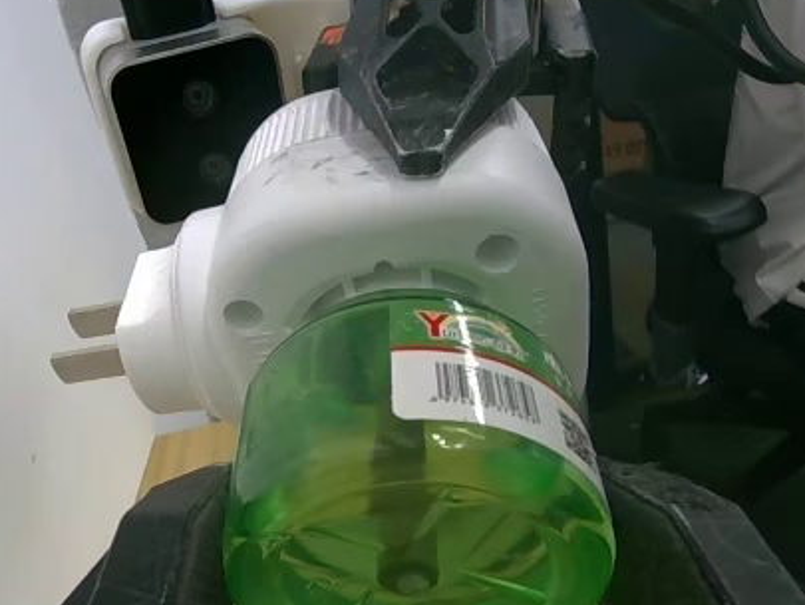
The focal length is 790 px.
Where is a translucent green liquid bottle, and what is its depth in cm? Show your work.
Position in the image: (418, 524)
Endpoints: (233, 482), (599, 482)
Apparent size = 599 - 233 = 366 px
Physical size ≈ 3.9 cm
Depth = focal length · physical size / apparent size = 790 · 3.9 / 366 = 8.4 cm
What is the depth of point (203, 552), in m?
0.080
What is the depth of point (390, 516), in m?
0.079
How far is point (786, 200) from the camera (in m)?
0.923
